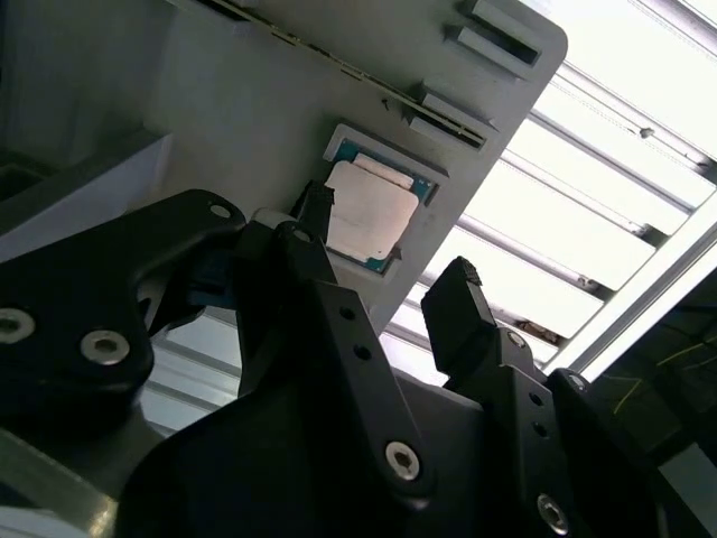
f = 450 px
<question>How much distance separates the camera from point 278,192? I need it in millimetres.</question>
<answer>220</answer>
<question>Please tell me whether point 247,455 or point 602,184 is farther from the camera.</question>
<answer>point 602,184</answer>
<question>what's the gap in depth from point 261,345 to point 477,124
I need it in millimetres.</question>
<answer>76</answer>
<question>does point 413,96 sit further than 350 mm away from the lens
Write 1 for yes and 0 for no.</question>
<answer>0</answer>
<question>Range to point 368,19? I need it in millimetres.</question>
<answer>182</answer>
